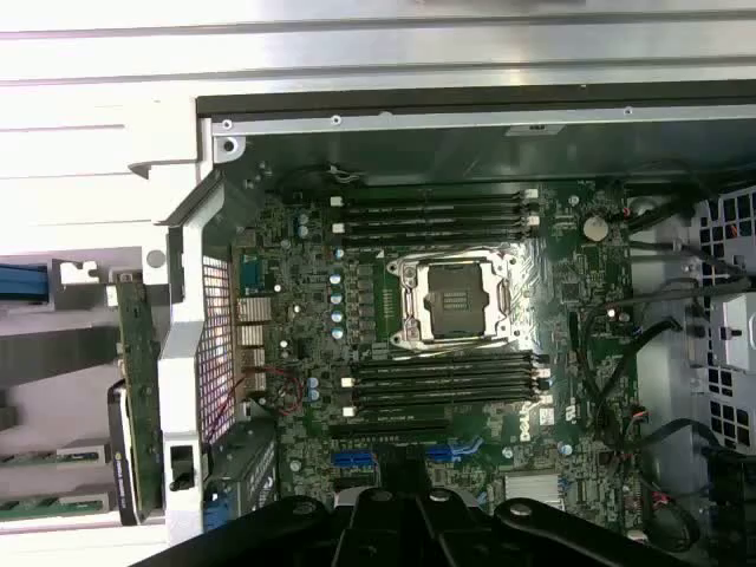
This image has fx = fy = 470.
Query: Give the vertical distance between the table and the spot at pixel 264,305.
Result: 0.040 metres
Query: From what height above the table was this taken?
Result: 0.373 metres
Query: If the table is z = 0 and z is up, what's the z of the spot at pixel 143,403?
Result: 0.062 metres
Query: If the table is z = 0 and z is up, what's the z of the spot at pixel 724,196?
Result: 0.030 metres
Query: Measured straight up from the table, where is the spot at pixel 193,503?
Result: 0.159 metres
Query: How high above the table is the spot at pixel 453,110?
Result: 0.158 metres
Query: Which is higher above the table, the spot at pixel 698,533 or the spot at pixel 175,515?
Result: The spot at pixel 175,515
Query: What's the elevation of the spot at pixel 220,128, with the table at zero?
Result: 0.163 metres
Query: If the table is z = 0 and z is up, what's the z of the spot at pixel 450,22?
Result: 0.000 metres
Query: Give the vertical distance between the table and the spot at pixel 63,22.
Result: 0.000 metres
